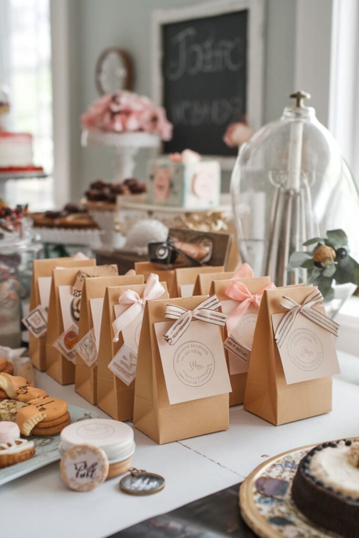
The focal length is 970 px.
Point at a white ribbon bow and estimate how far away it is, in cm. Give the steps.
Location: (136, 303)
Opposite edges: (113, 341), (158, 278)
Apparent size = √((158 - 113)² + (341 - 278)²) = 77 px
Real size ≈ 8.7 cm
Distance from the camera = focal length · real size / apparent size = 970 · 8.7 / 77 = 109.6 cm
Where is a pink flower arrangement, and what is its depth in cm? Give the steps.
Location: (126, 115)
Opposite edges: (86, 111), (172, 125)
Apparent size = √((172 - 86)² + (125 - 111)²) = 87 px
Real size ≈ 21.4 cm
Distance from the camera = focal length · real size / apparent size = 970 · 21.4 / 87 = 238.6 cm
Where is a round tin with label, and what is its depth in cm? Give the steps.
Location: (103, 440)
Opposite edges: (64, 427), (134, 452)
Apparent size = √((134 - 64)² + (452 - 427)²) = 74 px
Real size ≈ 7.4 cm
Distance from the camera = focal length · real size / apparent size = 970 · 7.4 / 74 = 97.0 cm
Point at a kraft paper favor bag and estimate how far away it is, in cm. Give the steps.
Location: (155, 381)
Opposite edges: (164, 300), (182, 438)
Apparent size = √((182 - 164)² + (438 - 300)²) = 139 px
Real size ≈ 15.0 cm
Distance from the camera = focal length · real size / apparent size = 970 · 15.0 / 139 = 104.7 cm
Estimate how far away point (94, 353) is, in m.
1.142
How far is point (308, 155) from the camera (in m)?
1.336
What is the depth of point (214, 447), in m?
1.037
